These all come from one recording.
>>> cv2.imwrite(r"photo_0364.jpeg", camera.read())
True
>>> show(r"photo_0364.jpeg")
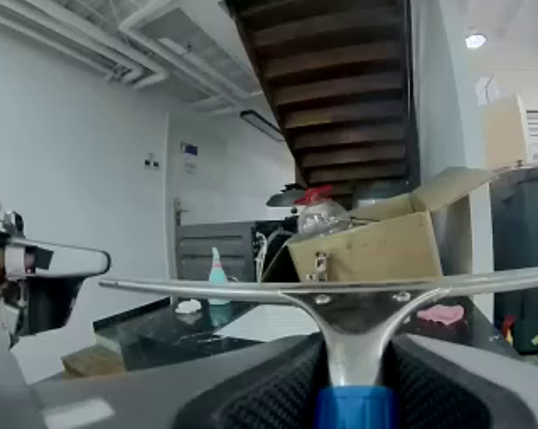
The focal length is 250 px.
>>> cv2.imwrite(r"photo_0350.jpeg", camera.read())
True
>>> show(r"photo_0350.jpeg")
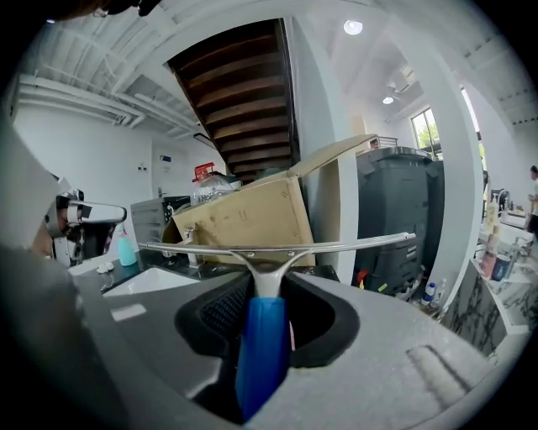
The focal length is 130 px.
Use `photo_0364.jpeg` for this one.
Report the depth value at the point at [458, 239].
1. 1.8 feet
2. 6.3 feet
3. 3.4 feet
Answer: 3
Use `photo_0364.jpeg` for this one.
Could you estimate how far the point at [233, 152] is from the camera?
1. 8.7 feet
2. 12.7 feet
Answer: 2
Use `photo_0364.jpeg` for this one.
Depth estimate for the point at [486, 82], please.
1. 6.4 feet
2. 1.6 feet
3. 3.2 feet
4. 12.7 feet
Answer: 4
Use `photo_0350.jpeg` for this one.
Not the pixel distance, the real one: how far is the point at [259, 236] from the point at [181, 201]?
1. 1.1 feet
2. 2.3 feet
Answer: 2
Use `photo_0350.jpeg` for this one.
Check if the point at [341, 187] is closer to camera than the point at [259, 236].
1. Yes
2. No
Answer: 2
